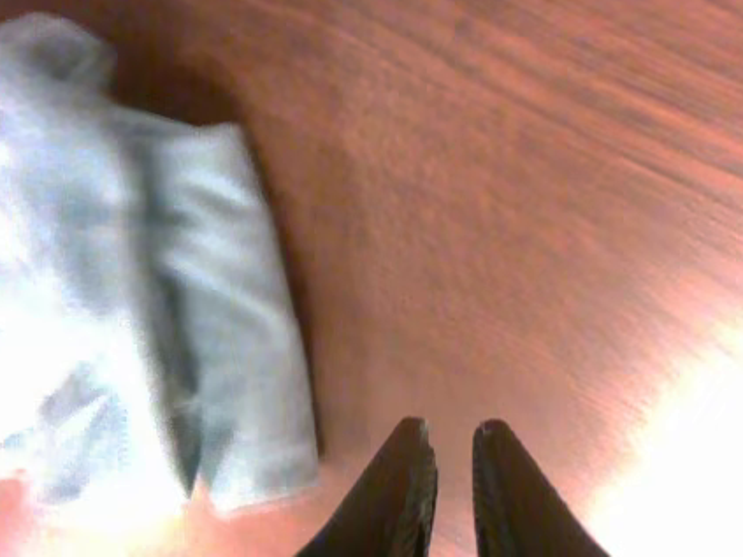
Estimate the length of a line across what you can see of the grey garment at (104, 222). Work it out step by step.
Physical size ~ 14.4 cm
Opposite edges: (104, 46), (104, 519)
Size in the image = 519 - 46 = 473 px
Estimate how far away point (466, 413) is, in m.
0.176
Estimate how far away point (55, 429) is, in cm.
16.7
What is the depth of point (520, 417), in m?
0.170
